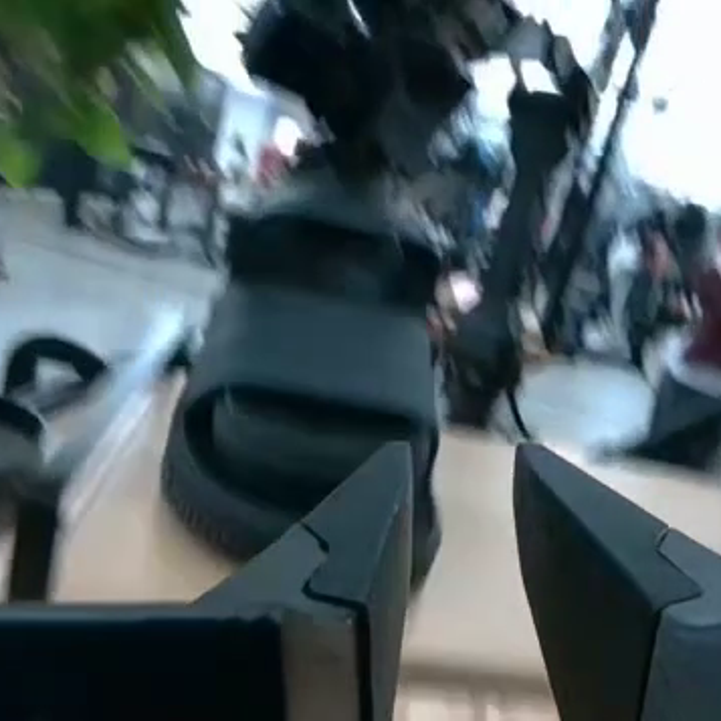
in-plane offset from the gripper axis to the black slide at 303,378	Left by 4.8 cm and down by 2.5 cm.
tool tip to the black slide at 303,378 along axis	10.9 cm.
